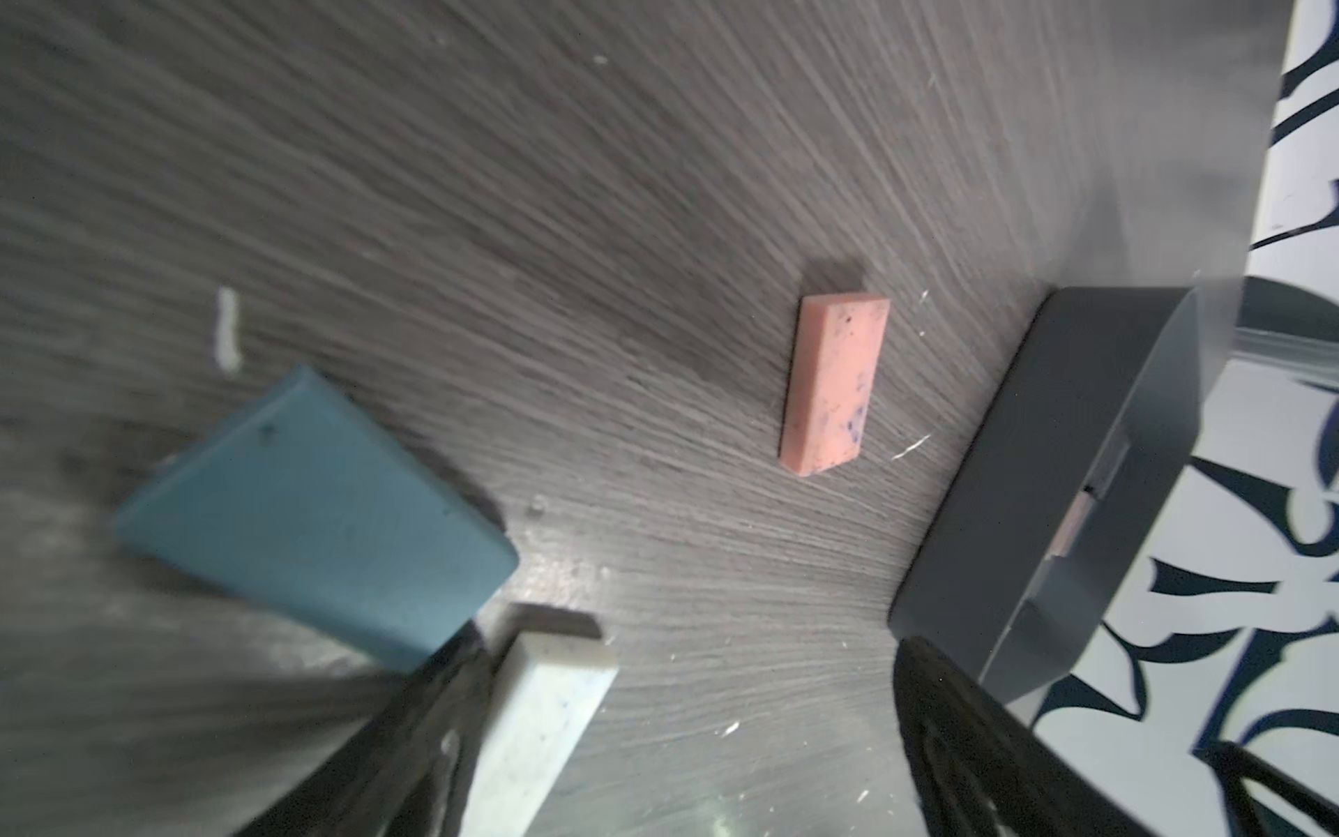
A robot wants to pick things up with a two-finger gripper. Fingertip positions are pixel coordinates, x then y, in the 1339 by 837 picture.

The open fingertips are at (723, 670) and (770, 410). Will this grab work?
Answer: No

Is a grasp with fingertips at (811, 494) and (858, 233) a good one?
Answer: Yes

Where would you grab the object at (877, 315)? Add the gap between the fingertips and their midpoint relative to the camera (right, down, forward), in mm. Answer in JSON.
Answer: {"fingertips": [[770, 529], [889, 211]], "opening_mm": 88, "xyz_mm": [40, -6, 130]}

